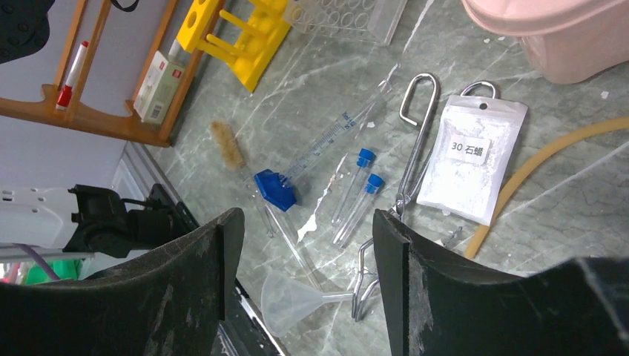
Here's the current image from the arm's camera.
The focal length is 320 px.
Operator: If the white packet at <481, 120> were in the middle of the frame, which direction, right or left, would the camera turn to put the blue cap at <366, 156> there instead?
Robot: Left
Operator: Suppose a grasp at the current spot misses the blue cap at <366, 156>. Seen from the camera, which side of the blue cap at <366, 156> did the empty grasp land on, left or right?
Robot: Left
